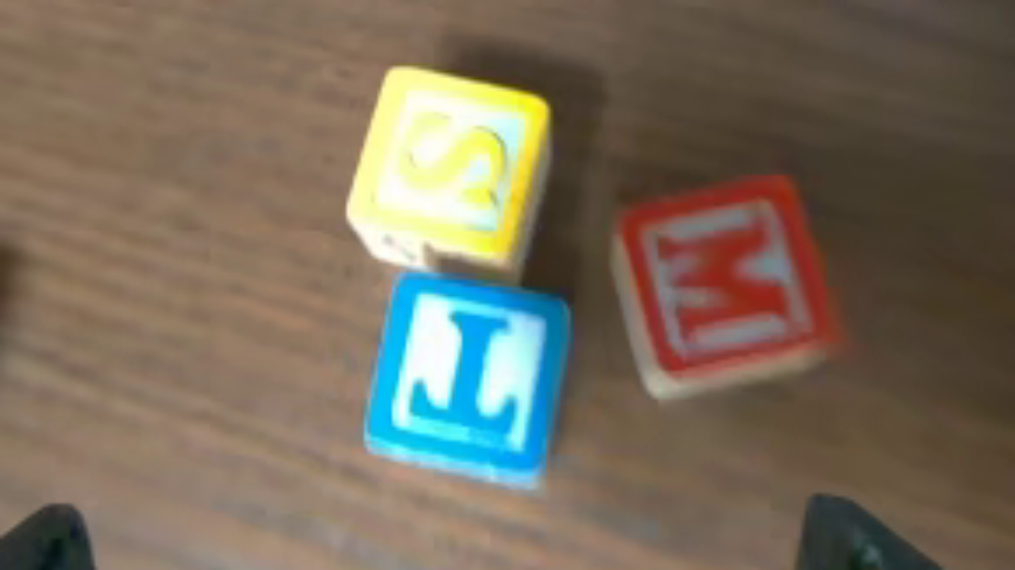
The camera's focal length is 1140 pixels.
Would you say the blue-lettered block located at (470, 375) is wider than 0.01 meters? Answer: yes
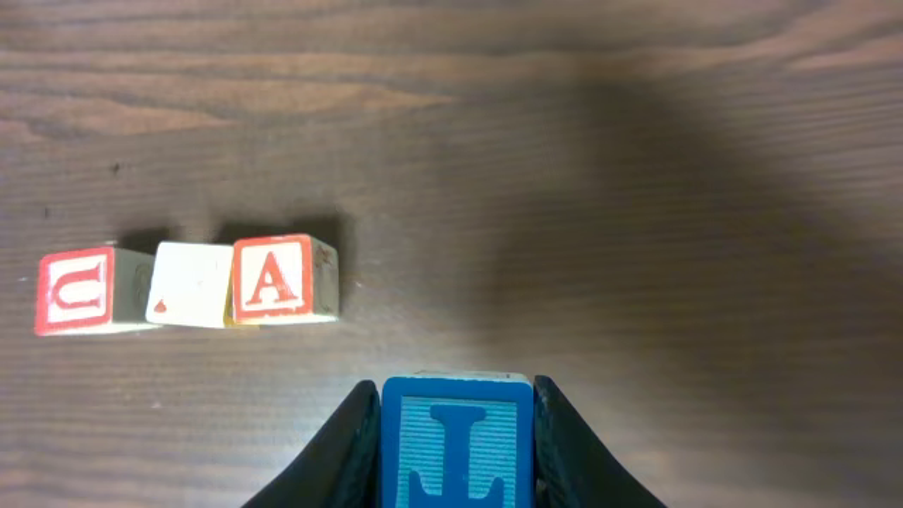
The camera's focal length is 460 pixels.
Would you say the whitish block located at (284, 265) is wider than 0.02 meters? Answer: yes
